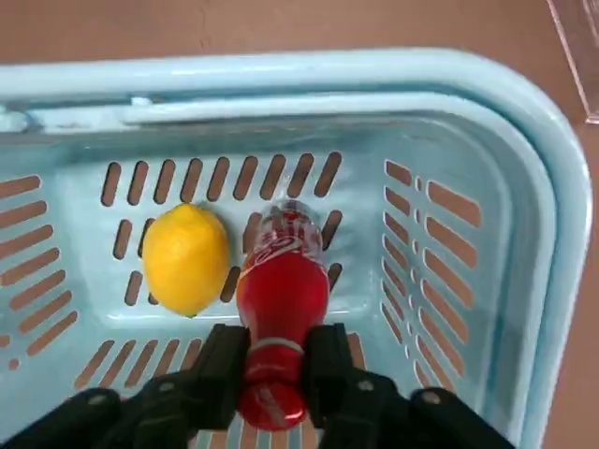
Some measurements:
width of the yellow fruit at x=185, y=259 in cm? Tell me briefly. The yellow fruit at x=185, y=259 measures 6.2 centimetres across.
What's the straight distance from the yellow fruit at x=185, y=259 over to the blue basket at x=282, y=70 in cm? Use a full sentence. Measured point to point, the yellow fruit at x=185, y=259 and the blue basket at x=282, y=70 are 18.4 centimetres apart.
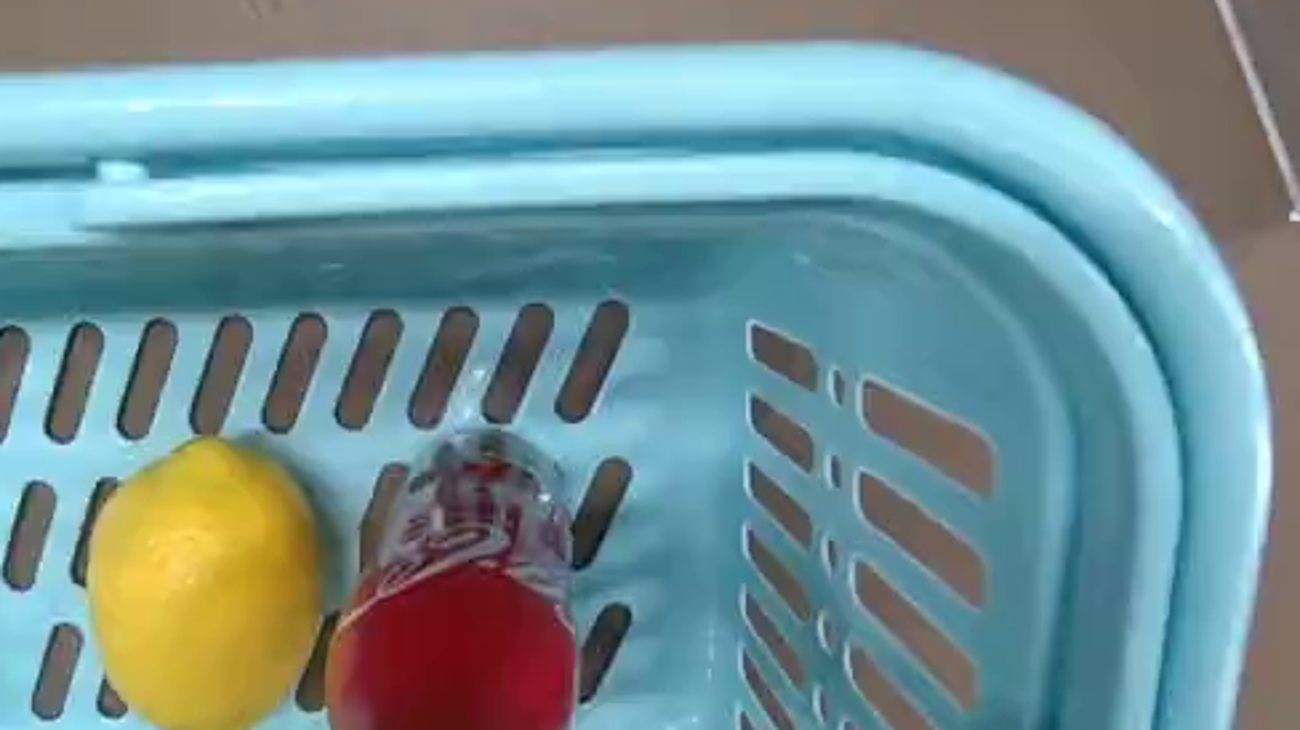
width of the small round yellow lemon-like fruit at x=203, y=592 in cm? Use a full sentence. The small round yellow lemon-like fruit at x=203, y=592 measures 6.4 centimetres across.
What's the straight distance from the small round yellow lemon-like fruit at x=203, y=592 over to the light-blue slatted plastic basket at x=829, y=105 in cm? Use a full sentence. Measured point to point, the small round yellow lemon-like fruit at x=203, y=592 and the light-blue slatted plastic basket at x=829, y=105 are 20.3 centimetres apart.
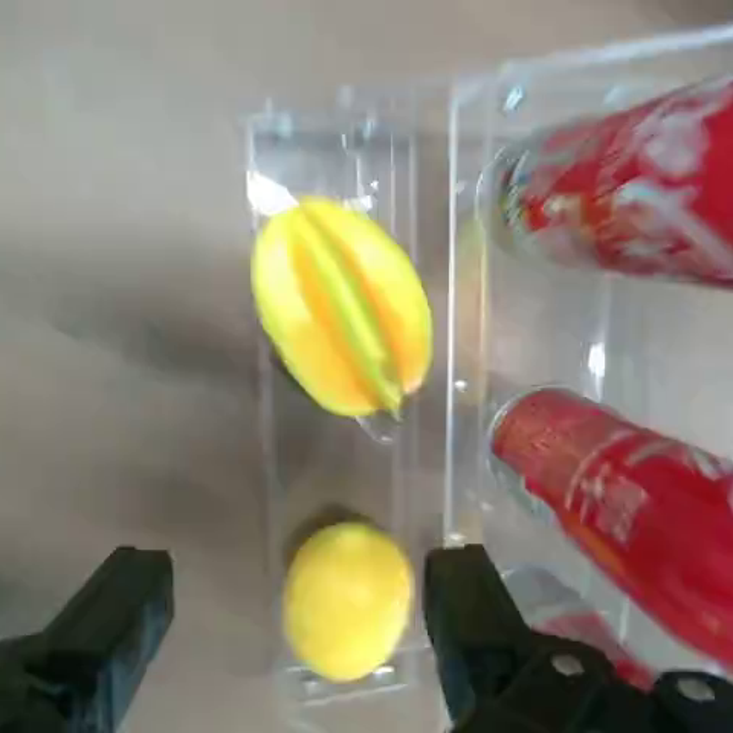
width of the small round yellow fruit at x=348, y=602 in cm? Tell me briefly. The small round yellow fruit at x=348, y=602 measures 6.8 centimetres across.
